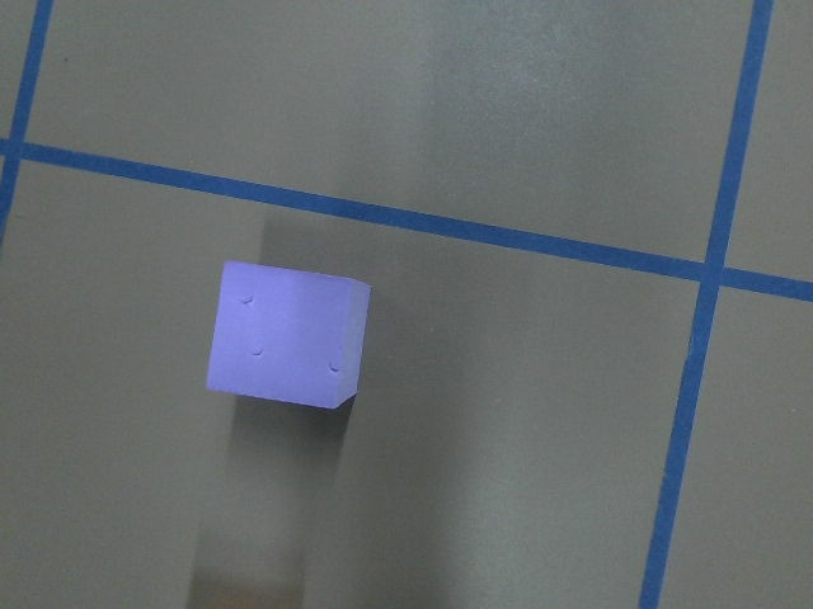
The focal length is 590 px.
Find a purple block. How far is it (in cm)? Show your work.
Location: (288, 326)
Endpoints: (279, 399), (298, 271)
Apparent span = √((298 - 279)² + (399 - 271)²) = 129 px
Physical span ≈ 5.9 cm
Distance from the camera = focal length · physical span / apparent span = 590 · 5.9 / 129 = 27.0 cm
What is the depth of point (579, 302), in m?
0.32
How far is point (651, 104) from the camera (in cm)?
31.6
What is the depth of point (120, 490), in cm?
33.7
